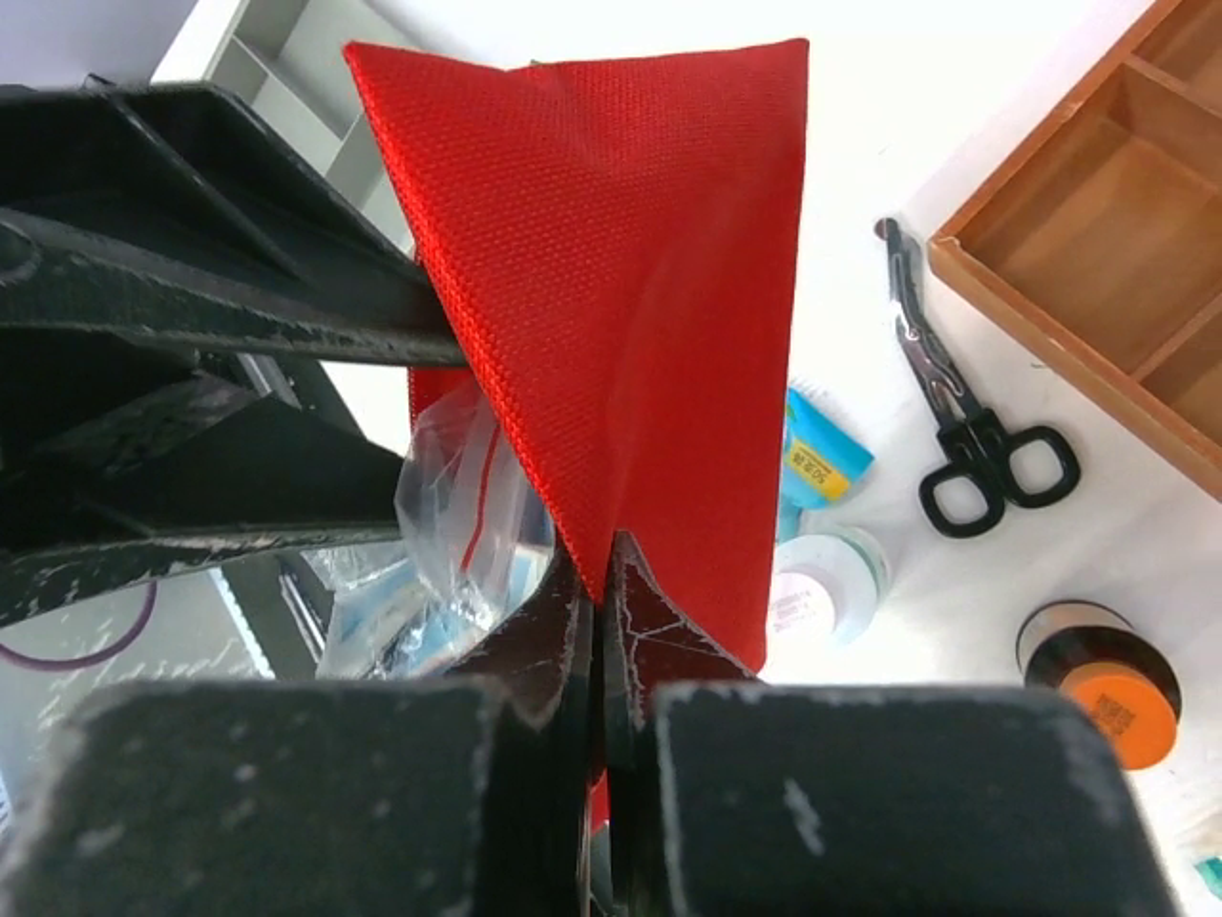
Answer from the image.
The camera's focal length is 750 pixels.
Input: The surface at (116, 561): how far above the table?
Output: around 27.4 cm
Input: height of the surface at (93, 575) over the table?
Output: around 27.6 cm
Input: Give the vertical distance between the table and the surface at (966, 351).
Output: around 0.0 cm
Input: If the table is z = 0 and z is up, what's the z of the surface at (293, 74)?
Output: around 0.0 cm
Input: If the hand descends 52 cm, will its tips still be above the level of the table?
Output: no
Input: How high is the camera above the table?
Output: around 35.8 cm
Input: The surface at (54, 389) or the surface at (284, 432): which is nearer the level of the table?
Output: the surface at (284, 432)
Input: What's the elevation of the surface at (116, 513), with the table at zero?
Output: around 27.3 cm
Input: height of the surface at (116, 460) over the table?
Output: around 26.7 cm
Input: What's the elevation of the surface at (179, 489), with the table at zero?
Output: around 26.2 cm
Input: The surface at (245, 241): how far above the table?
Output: around 27.0 cm
